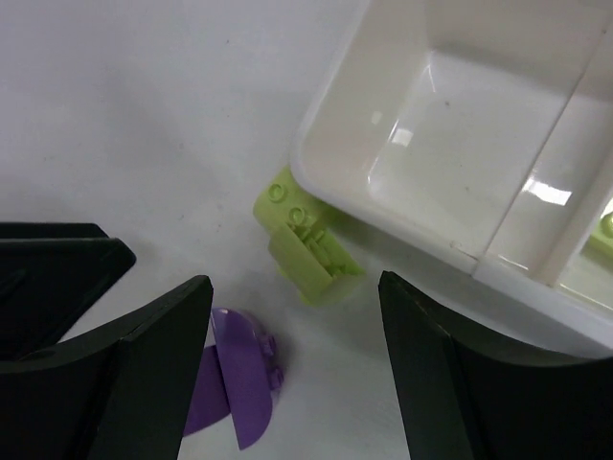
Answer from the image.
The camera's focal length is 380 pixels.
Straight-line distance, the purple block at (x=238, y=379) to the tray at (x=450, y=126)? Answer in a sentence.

The tray at (x=450, y=126) lies at a distance from the purple block at (x=238, y=379) of about 5.9 in.

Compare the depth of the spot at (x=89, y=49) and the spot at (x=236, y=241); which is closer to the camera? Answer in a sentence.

Looking at the spot at (x=89, y=49) and the spot at (x=236, y=241), what sits nearer the lens is the spot at (x=236, y=241).

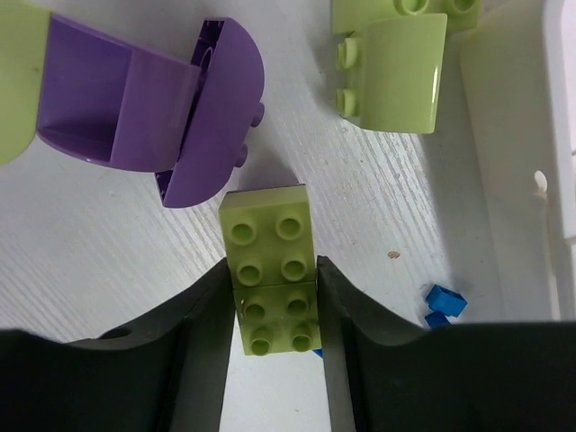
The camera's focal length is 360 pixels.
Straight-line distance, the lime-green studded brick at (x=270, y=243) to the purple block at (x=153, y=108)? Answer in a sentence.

The purple block at (x=153, y=108) lies at a distance from the lime-green studded brick at (x=270, y=243) of about 2.2 in.

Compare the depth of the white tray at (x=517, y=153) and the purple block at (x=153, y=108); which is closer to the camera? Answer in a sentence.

Looking at the white tray at (x=517, y=153) and the purple block at (x=153, y=108), what sits nearer the lens is the purple block.

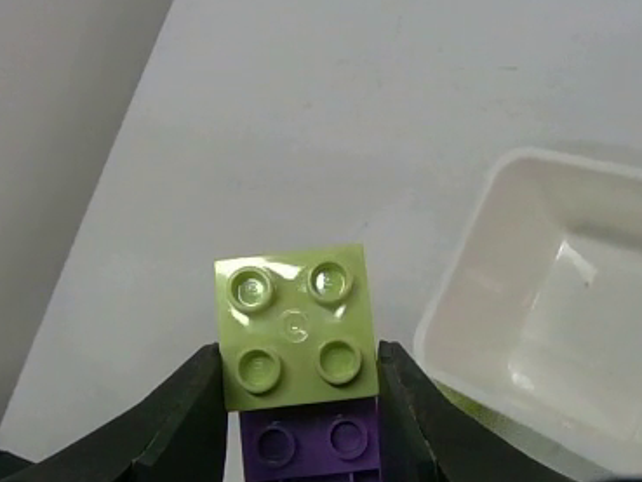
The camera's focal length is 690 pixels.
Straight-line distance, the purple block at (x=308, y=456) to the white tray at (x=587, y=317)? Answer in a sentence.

The white tray at (x=587, y=317) lies at a distance from the purple block at (x=308, y=456) of about 7.4 in.

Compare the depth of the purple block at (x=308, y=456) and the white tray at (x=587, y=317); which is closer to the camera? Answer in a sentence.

Looking at the purple block at (x=308, y=456) and the white tray at (x=587, y=317), what sits nearer the lens is the purple block.

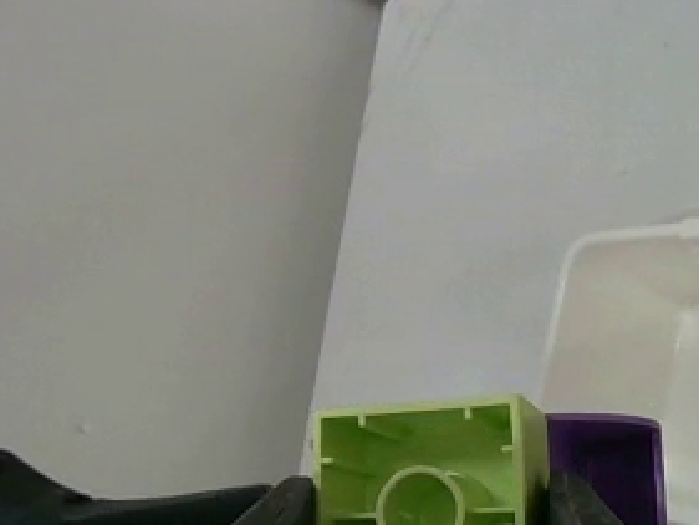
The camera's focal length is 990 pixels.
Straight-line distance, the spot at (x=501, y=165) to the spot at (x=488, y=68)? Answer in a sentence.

The spot at (x=488, y=68) lies at a distance from the spot at (x=501, y=165) of about 3.4 in.

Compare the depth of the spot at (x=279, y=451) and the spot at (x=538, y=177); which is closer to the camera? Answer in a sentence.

Looking at the spot at (x=279, y=451) and the spot at (x=538, y=177), what sits nearer the lens is the spot at (x=538, y=177).

